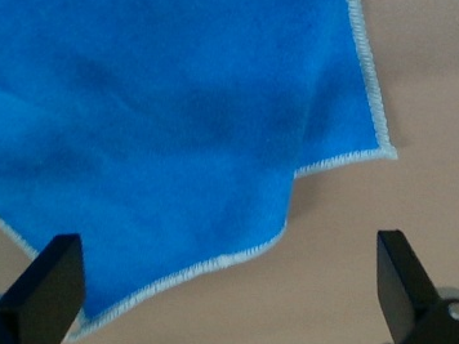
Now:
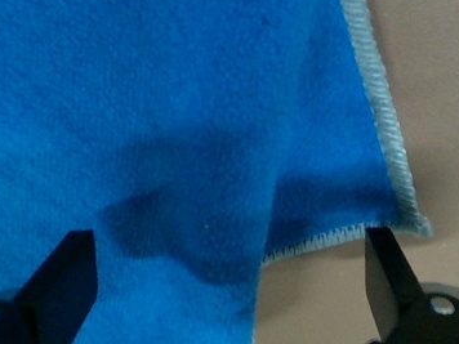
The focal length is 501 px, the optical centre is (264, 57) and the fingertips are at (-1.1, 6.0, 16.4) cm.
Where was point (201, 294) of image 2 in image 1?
[258, 184]
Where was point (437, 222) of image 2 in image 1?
[400, 149]
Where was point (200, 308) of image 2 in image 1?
[257, 193]
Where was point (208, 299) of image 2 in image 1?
[262, 187]
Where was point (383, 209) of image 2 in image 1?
[368, 142]
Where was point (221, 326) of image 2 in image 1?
[270, 204]
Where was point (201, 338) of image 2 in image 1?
[258, 211]
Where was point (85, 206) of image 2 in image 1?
[187, 134]
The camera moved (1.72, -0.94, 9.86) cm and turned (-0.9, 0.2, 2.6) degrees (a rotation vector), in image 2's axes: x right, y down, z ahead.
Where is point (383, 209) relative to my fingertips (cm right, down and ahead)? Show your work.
Same point in image 1: (368, 142)
Lens distortion: small
Without the rotation = (368, 142) rotated by (0.9, -0.2, -2.6) degrees = (369, 129)
Parallax in y = 129 − 209 = -80 px
Pixels from centre = 129 − 57 = 72 px
Depth = (focal length × move down − pixels from centre × move ahead) ÷ parallax = (501 × (-0.94) − 72 × 9.86) ÷ (-80) = (-470.94 − 709.92) ÷ (-80) = -1180.86 ÷ (-80) = 14.8 cm
Right of the camera = (x − centre x) × depth ÷ focal length = (383 − 264) × 14.8 ÷ 501 = 3.5 cm
Down from the camera = (y − centre y) × depth ÷ focal length = (209 − 57) × 14.8 ÷ 501 = 4.5 cm
From the fingertips = (right, down, depth) − fingertips = (3.5, 4.5, 14.8) − (-1.1, 6.0, 16.4) = (4.6, -1.5, -1.6) cm
Would the fingertips close on that exact spot? maybe
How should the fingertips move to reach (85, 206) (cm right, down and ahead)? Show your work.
Same point in image 1: (187, 134)
Lens distortion: small
Without the rotation = (187, 134) rotated by (0.9, -0.2, -2.6) degrees = (189, 129)
Parallax in x = 189 − 85 = 104 px
Pixels from centre = 189 − 264 = -75 px
Depth = (focal length × move right − pixels from centre × move ahead) ÷ parallax = (501 × 1.72 − (-75) × 9.86) ÷ 104 = (861.72 − (-739.5)) ÷ 104 = 1601.22 ÷ 104 = 15.4 cm
Right of the camera = (x − centre x) × depth ÷ focal length = (85 − 264) × 15.4 ÷ 501 = -5.5 cm
Down from the camera = (y − centre y) × depth ÷ focal length = (206 − 57) × 15.4 ÷ 501 = 4.6 cm
From the fingertips = (right, down, depth) − fingertips = (-5.5, 4.6, 15.4) − (-1.1, 6.0, 16.4) = (-4.4, -1.4, -1.0) cm
Would the fingertips close on that exact spot? maybe
